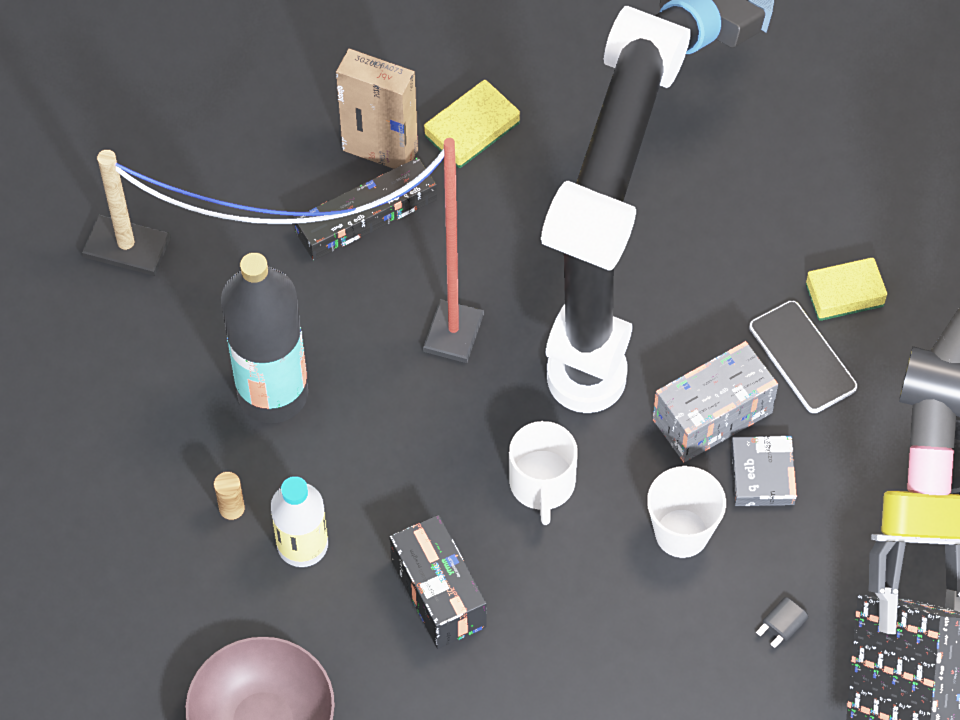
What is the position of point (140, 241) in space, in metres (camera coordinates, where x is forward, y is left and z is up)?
(3.423, 0.431, 0.150)

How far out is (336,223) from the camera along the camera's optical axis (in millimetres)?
3408

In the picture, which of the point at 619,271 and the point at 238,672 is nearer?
the point at 238,672

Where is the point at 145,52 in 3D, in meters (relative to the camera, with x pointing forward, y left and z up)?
(3.579, 0.444, 0.408)

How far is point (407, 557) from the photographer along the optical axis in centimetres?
315.1

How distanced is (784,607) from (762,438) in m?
0.22

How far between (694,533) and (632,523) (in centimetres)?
7.6

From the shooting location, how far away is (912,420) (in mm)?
2902

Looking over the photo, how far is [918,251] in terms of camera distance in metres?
3.43

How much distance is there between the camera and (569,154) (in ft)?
11.49

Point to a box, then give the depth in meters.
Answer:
(763,471), 3.254 meters

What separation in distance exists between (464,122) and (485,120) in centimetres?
2.7

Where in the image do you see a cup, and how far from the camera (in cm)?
[685,509], 325.3 cm

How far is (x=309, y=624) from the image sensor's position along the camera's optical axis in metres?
3.19

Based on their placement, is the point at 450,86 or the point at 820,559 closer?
the point at 820,559

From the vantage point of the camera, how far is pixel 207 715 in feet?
10.22

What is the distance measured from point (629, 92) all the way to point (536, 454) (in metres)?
0.47

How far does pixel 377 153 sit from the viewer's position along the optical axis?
3.48 meters

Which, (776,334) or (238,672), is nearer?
(238,672)
